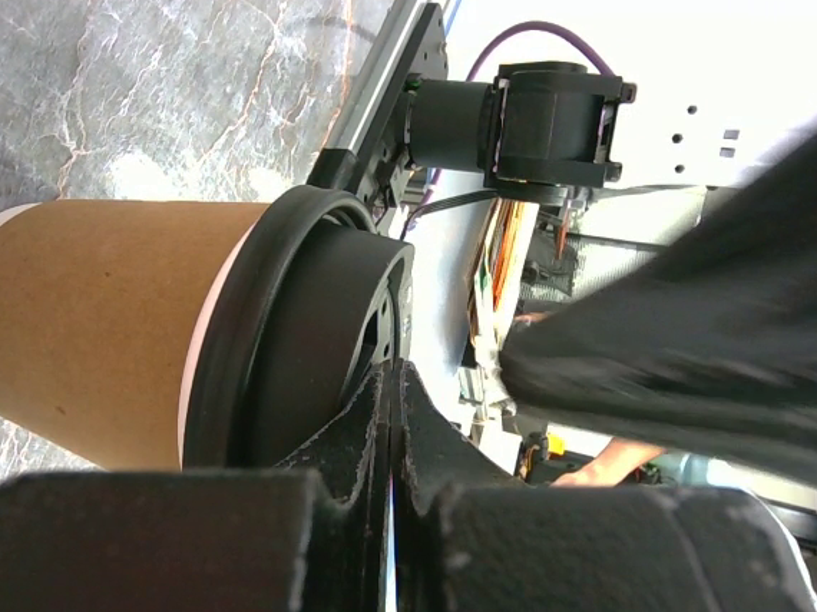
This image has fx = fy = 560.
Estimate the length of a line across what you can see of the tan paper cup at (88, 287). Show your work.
True size ≈ 5.7 cm
Edges: (40, 433), (117, 201)
Size in the image = √((117 − 40)² + (433 − 201)²) = 244 px
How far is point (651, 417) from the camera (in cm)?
8.7
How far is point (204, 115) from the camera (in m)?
0.22
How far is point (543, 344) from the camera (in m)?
0.09
